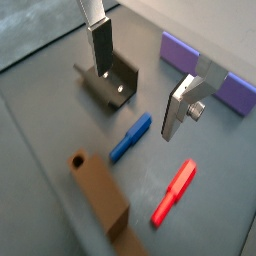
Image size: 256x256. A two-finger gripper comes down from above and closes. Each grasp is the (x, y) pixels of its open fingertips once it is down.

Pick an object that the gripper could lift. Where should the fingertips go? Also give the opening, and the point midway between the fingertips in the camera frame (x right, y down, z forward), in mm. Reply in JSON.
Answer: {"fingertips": [[123, 130], [138, 148]], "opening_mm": 42, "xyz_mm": [11, 17, 303]}

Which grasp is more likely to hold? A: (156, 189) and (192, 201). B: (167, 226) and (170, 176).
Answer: A

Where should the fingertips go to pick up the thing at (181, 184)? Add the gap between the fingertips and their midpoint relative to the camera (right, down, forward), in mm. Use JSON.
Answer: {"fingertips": [[162, 181], [184, 207]], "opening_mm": 45, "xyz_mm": [80, 82, 258]}

